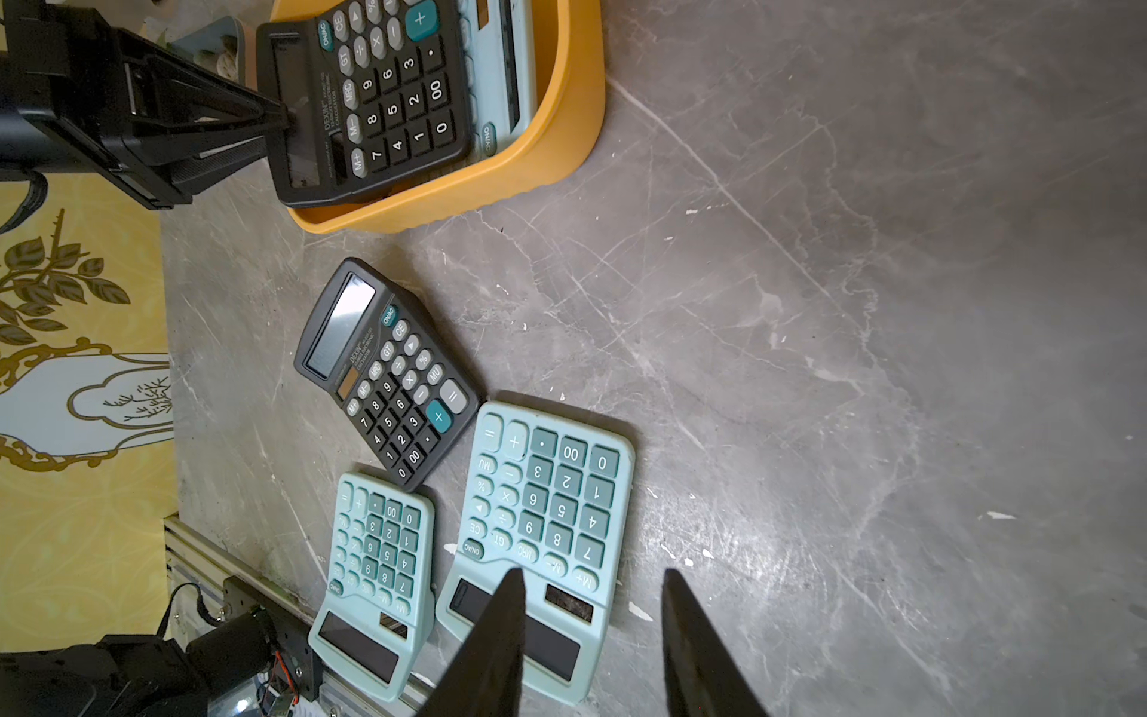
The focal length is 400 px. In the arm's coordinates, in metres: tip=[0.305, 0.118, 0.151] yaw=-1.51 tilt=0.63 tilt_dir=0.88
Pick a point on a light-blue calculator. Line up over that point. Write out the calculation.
Light-blue calculator: pixel (551, 469)
Where the gripper would land: (713, 445)
Gap right in the image ≈ -0.098 m
Gap up in the image ≈ -0.023 m
Image right, in the arm's axes = (cos(yaw), sin(yaw)) = (cos(-1.51), sin(-1.51)) = (0.061, -0.998)
Image up, in the arm's axes = (-sin(yaw), cos(yaw)) = (0.998, 0.061)
Move = gap right * image right + gap up * image up = -0.098 * (0.061, -0.998) + (-0.023) * (0.998, 0.061) = (-0.029, 0.096) m
Goal = tip + move = (0.305, 0.118) + (-0.029, 0.096) = (0.276, 0.214) m
Length of the move = sqrt((-0.029)^2 + 0.096^2) = 0.100 m
Lined up already (within 0.02 m)? 0.100 >= 0.02, so no
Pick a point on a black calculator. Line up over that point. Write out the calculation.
Black calculator: pixel (372, 352)
Where the gripper would land: (713, 445)
Gap right in the image ≈ -0.262 m
Gap up in the image ≈ 0.045 m
Image right, in the arm's axes = (cos(yaw), sin(yaw)) = (cos(-1.51), sin(-1.51)) = (0.061, -0.998)
Image up, in the arm's axes = (-sin(yaw), cos(yaw)) = (0.998, 0.061)
Move = gap right * image right + gap up * image up = -0.262 * (0.061, -0.998) + 0.045 * (0.998, 0.061) = (0.029, 0.264) m
Goal = tip + move = (0.305, 0.118) + (0.029, 0.264) = (0.334, 0.382) m
Length of the move = sqrt(0.029^2 + 0.264^2) = 0.266 m
Lined up already (within 0.02 m)? 0.266 >= 0.02, so no
